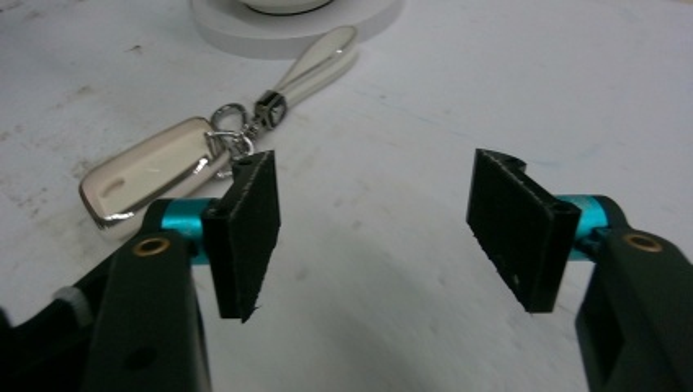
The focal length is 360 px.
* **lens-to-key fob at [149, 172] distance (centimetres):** 16.6
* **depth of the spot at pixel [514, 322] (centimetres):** 12.9
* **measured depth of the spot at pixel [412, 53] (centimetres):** 23.3
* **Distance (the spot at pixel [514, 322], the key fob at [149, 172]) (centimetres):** 16.8
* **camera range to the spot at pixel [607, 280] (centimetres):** 6.9
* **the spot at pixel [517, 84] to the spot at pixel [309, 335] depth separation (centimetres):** 7.8
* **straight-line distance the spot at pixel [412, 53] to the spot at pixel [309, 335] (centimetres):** 18.6
